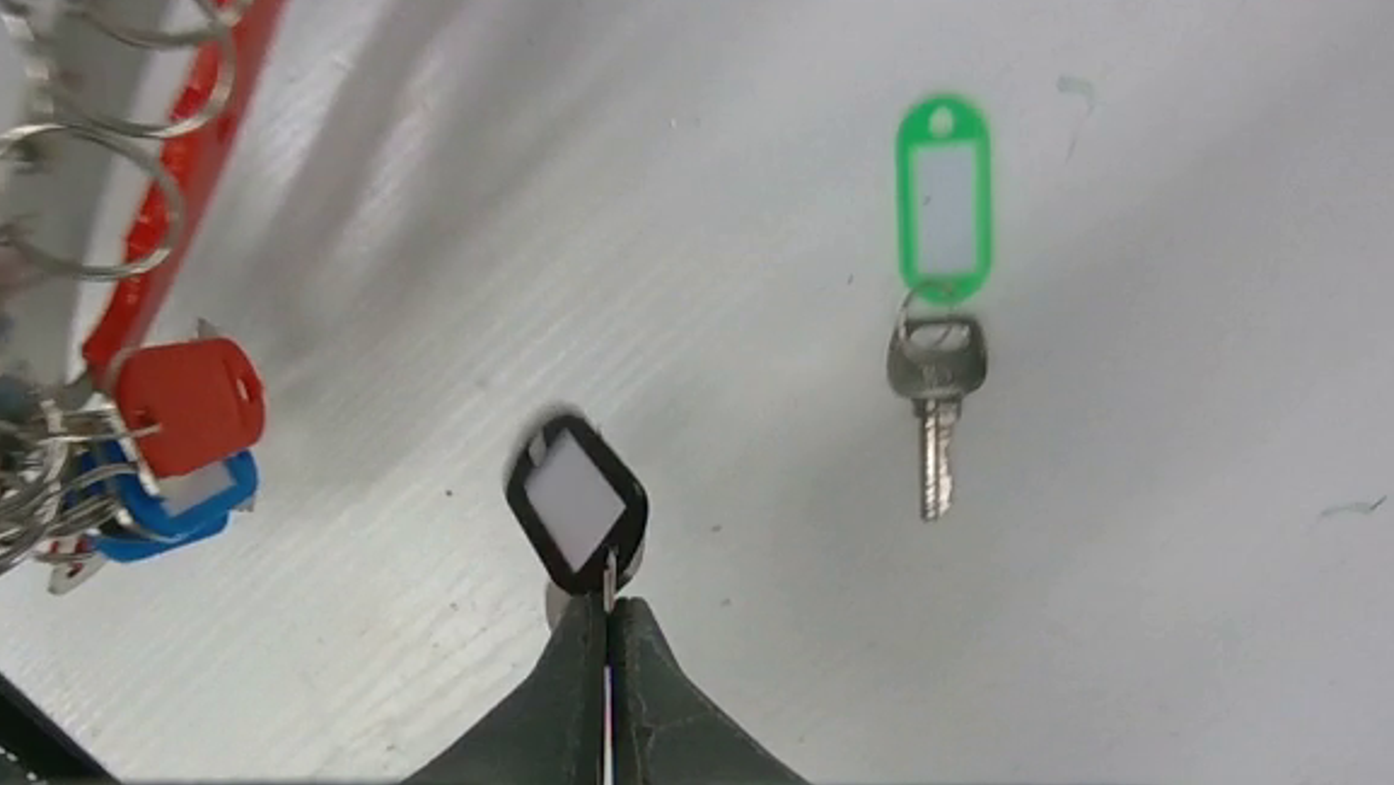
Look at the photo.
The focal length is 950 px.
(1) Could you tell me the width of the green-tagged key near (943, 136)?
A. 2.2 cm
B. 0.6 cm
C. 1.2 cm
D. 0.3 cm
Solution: A.
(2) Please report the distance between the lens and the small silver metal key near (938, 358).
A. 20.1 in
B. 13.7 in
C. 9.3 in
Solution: C.
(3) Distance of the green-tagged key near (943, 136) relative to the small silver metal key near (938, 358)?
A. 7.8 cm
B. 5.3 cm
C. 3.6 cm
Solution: B.
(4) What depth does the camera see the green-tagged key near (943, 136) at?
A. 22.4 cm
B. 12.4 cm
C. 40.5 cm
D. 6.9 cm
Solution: A.
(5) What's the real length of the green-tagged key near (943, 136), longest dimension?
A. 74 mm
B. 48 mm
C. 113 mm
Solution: B.
